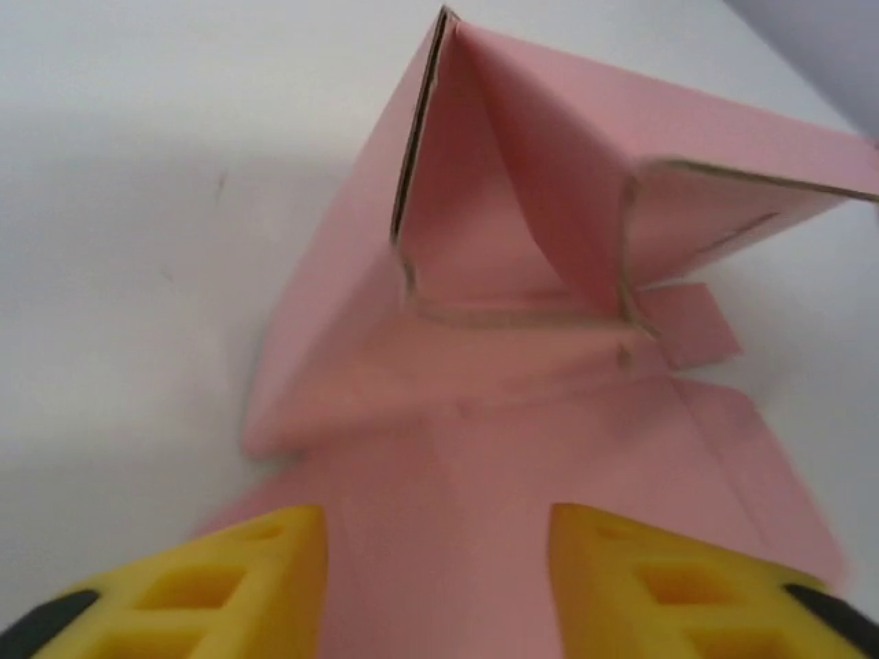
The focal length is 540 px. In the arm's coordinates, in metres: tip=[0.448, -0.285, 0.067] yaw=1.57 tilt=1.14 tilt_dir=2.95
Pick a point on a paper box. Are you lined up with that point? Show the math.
Paper box: pixel (523, 455)
Spot straight below the gripper: (369, 582)
Gap right in the image ≈ 0.041 m
Gap up in the image ≈ 0.037 m
Image right, in the arm's axes = (cos(yaw), sin(yaw)) = (cos(1.57), sin(1.57)) = (0.001, 1.000)
Image up, in the arm's axes = (-sin(yaw), cos(yaw)) = (-1.000, 0.001)
Move = gap right · image right + gap up · image up = 0.041 · (0.001, 1.000) + 0.037 · (-1.000, 0.001) = (-0.037, 0.041) m
Goal = tip + move = (0.448, -0.285) + (-0.037, 0.041) = (0.411, -0.244) m
Distance to move = √((-0.037)² + 0.041²) = 0.055 m
Lined up (within 0.02 m)? 0.055 ≥ 0.02, so no
